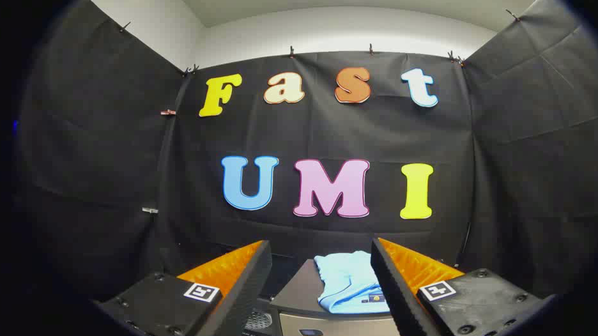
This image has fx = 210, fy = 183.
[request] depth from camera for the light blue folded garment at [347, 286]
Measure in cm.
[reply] That's 36.5 cm.
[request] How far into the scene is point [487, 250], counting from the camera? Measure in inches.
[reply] Maybe 24.2 in.
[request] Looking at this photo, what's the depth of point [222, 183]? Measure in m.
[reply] Around 1.070 m.
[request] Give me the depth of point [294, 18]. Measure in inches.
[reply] Estimated at 56.6 in.
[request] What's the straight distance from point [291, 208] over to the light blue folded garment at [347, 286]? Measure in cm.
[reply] 63.2 cm or so.
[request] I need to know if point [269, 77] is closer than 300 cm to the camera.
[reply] Yes
